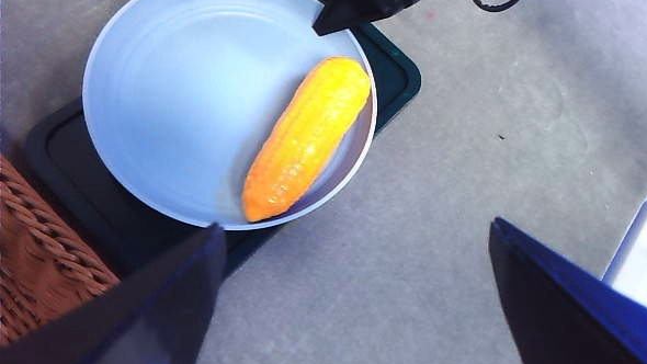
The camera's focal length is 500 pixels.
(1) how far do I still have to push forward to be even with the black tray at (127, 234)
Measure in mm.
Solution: Around 172 millimetres to go.
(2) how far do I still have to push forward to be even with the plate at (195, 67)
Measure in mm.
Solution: Around 268 millimetres to go.
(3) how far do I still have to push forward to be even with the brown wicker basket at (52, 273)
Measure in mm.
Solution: Around 119 millimetres to go.
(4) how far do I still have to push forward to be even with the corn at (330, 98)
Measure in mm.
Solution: Around 226 millimetres to go.
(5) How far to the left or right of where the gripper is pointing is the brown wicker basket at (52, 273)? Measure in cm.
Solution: 16.8 centimetres to the left, more or less.
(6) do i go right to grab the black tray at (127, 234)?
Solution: No
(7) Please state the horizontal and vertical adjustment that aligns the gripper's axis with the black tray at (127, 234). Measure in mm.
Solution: Go 151 millimetres to the left and 115 millimetres down.
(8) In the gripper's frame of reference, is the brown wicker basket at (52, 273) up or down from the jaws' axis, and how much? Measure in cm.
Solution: The gripper should go 10.5 centimetres down.
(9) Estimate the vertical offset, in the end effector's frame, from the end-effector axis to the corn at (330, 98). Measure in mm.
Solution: The up/down offset of the corn at (330, 98) from the tool axis, in the tool frame, is 40 millimetres down.
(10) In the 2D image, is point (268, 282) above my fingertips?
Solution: No.
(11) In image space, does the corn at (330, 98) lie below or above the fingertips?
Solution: In the shot, the corn at (330, 98) is above the fingertips.
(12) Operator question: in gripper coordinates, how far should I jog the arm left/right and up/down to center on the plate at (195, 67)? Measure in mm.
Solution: To center the plate at (195, 67) on the tool axis, the gripper moves 127 millimetres to the left and 29 millimetres down.
